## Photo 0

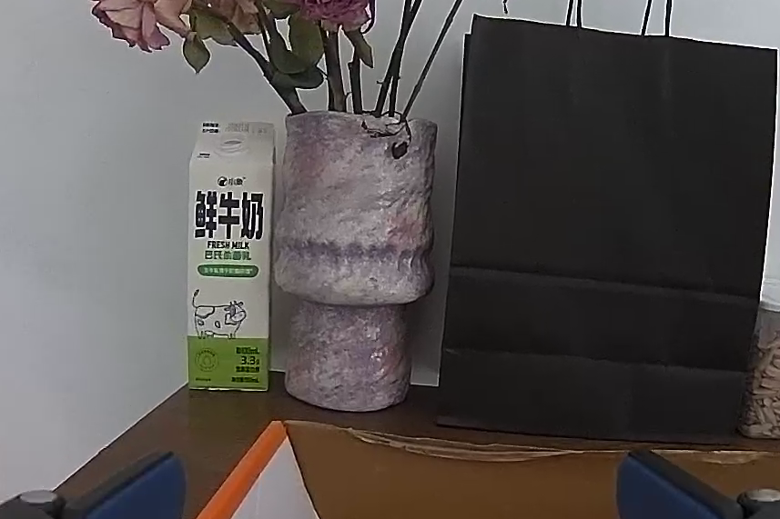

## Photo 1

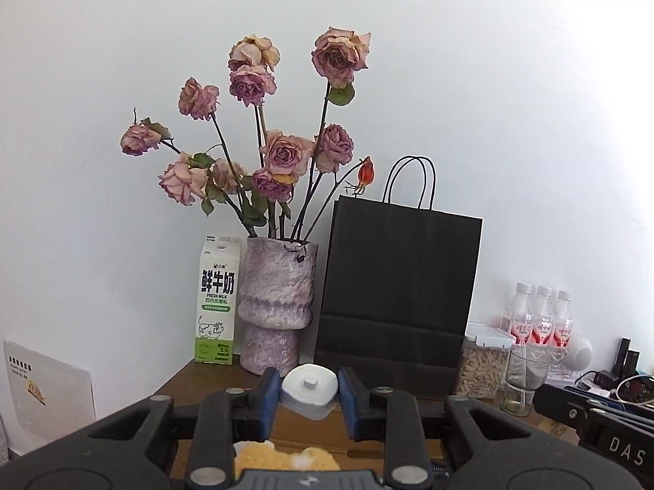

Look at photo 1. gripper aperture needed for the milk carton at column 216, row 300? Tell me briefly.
My estimate is 71 millimeters.

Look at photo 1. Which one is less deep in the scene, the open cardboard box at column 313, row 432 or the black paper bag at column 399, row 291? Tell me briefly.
Going with the open cardboard box.

